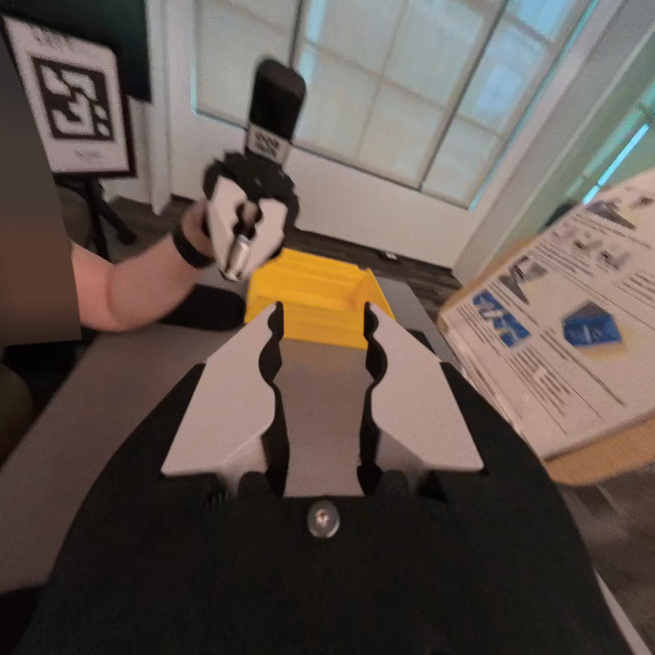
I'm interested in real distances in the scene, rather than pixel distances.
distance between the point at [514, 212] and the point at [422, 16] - 190.5 cm
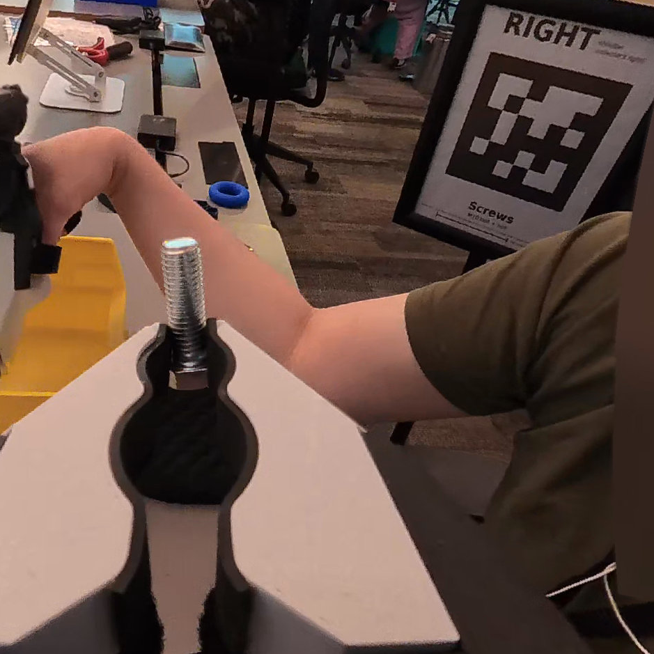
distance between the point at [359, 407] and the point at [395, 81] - 443.6 cm
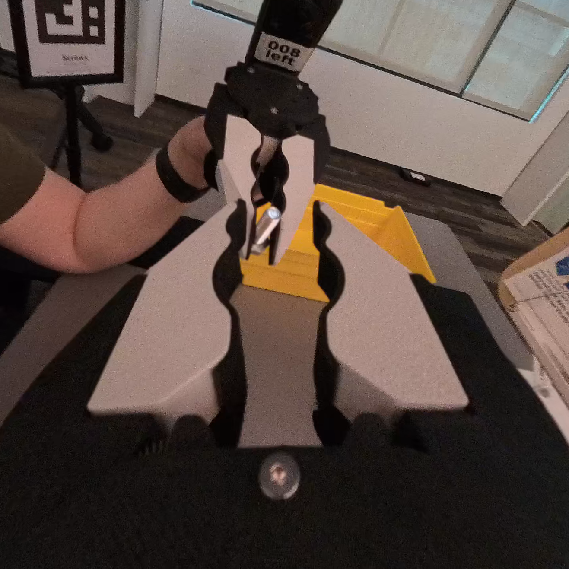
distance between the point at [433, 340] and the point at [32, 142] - 235.8 cm
